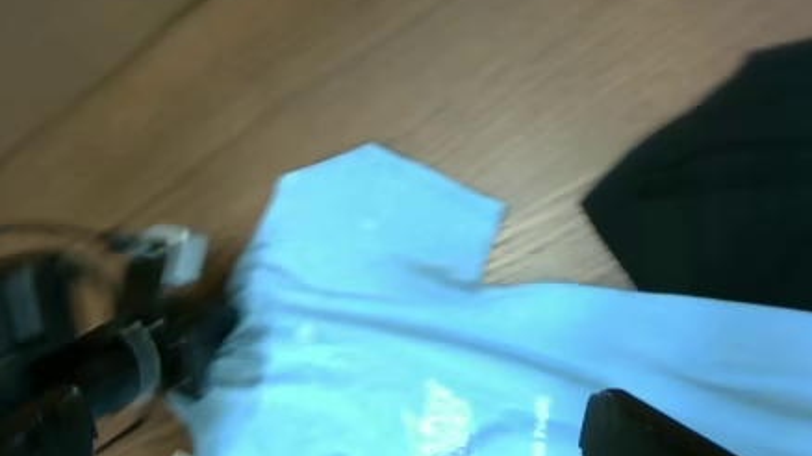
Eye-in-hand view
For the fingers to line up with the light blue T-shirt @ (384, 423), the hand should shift 3.8 centimeters to the right.
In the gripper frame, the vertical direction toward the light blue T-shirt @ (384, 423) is down.
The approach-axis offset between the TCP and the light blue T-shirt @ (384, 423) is 30.7 centimeters.
